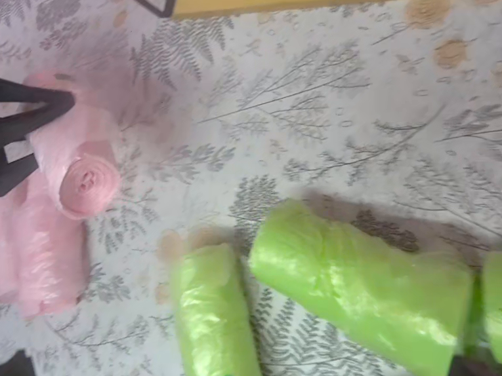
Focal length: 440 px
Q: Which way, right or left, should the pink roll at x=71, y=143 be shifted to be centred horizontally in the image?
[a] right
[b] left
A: [a]
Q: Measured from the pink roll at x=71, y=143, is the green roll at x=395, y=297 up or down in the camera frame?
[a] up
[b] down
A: [b]
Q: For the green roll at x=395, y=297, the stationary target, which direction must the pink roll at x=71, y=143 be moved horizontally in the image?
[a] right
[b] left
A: [a]
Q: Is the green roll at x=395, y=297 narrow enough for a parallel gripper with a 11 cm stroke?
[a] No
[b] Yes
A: [b]
